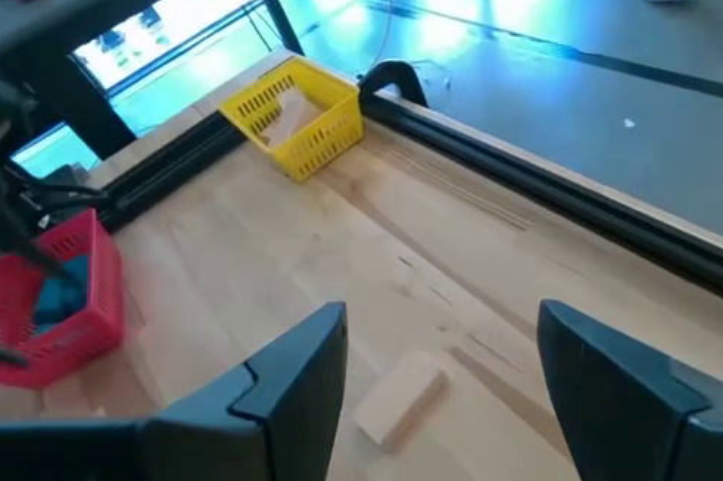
Straight-line distance, the plain tan wooden block at pixel (x=411, y=386) to the yellow bin at pixel (x=251, y=108)? Reply in plain English. About 404 millimetres, straight-line.
How wide do my fingers need to spread to hold the plain tan wooden block at pixel (x=411, y=386)? Reply in plain English. About 33 millimetres across.
Depth estimate for the plain tan wooden block at pixel (x=411, y=386), please. Reply in plain English. About 303 millimetres from the camera.
Find which of the yellow bin at pixel (x=251, y=108) and the red bin at pixel (x=61, y=349) lies farther from the camera. Reply in plain English. The yellow bin is the more distant one.
Estimate the physical length of the plain tan wooden block at pixel (x=411, y=386) from the picture. Reply in plain English. Roughly 60 millimetres.
